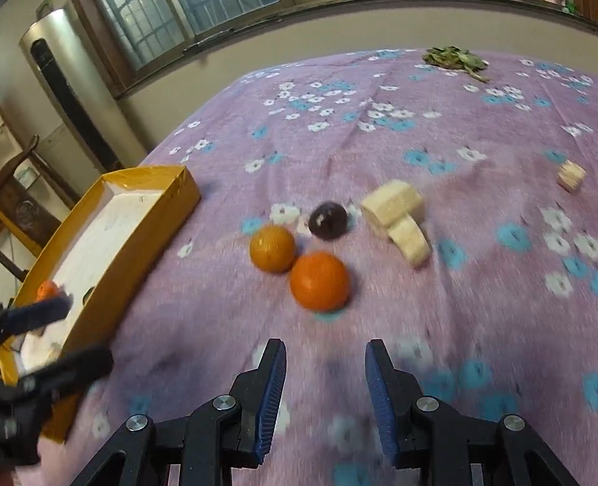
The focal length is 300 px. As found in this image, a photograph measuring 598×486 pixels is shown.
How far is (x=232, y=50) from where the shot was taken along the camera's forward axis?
1211 mm

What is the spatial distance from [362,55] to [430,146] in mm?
388

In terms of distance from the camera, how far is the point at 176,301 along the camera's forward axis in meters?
0.220

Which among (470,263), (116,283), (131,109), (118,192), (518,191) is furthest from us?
(131,109)

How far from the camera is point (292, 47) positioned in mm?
1123

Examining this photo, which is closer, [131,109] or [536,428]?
[536,428]

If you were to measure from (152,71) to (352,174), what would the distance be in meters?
1.839

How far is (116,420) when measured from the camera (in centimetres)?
16.2

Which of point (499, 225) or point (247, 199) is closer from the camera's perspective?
point (499, 225)

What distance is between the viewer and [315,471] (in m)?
0.112

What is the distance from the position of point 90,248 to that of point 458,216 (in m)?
0.429

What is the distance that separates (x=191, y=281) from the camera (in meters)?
0.228

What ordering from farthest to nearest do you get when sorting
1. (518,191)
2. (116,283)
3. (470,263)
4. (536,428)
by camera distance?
(116,283) → (518,191) → (470,263) → (536,428)

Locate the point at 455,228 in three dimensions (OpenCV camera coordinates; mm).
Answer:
(104, -12, 178)

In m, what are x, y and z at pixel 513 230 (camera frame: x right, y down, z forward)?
(0.144, -0.012, 0.161)

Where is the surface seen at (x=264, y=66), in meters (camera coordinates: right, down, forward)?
(-0.180, -0.857, 1.239)

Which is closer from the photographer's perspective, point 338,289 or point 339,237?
point 338,289

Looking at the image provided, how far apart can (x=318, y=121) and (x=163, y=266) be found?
24.4cm

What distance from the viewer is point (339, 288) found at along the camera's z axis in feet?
0.513

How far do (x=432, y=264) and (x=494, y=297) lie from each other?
0.043 metres

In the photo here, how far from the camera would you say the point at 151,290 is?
241mm

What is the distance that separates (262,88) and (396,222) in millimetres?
427

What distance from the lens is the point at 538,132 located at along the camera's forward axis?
21.9cm
